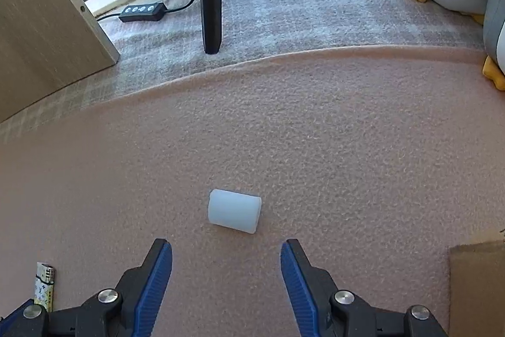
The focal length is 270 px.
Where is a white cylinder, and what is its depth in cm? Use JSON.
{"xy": [234, 210], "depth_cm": 15.5}
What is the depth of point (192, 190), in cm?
17.9
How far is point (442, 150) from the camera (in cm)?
13.3
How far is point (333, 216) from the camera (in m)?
0.147
